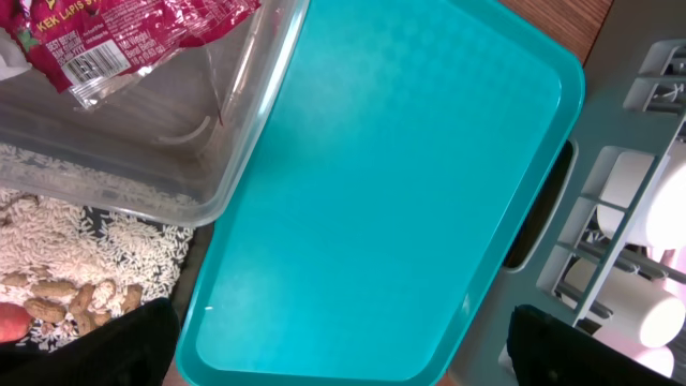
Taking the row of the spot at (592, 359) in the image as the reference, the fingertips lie above it.
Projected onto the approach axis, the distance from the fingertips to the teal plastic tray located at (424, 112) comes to 24.5 cm.
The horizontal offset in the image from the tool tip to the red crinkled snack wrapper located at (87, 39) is 14.5 cm to the left.
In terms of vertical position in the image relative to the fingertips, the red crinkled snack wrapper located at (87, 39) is further up.
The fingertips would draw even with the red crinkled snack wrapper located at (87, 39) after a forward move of 14.3 cm.
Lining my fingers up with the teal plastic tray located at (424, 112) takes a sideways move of 7.3 cm to the right.
